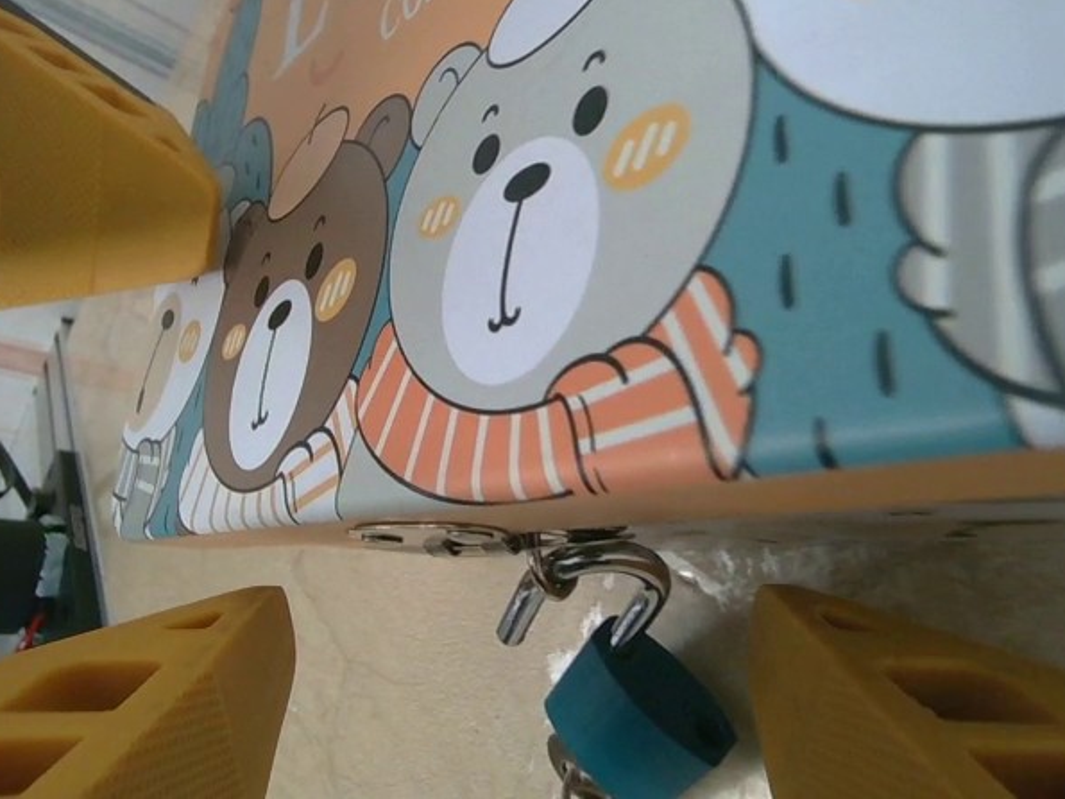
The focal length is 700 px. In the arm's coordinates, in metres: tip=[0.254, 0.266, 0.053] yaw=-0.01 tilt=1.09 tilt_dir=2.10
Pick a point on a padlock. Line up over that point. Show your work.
Padlock: at (643, 721)
Where the gripper would land: (611, 636)
Gap right in the image ≈ 0.005 m
Gap up in the image ≈ -0.011 m
Image right, in the arm's axes = (cos(yaw), sin(yaw)) = (cos(-0.01), sin(-0.01)) = (1.000, -0.010)
Image up, in the arm's axes = (-sin(yaw), cos(yaw)) = (0.010, 1.000)
Move = gap right × image right + gap up × image up = 0.005 × (1.000, -0.010) + (-0.011) × (0.010, 1.000) = (0.005, -0.011) m
Target = tip + move = (0.254, 0.266) + (0.005, -0.011) = (0.259, 0.255) m
Distance to move = √(0.005² + (-0.011)²) = 0.012 m
Already lined up (within 0.02 m)? 0.012 < 0.02, so yes
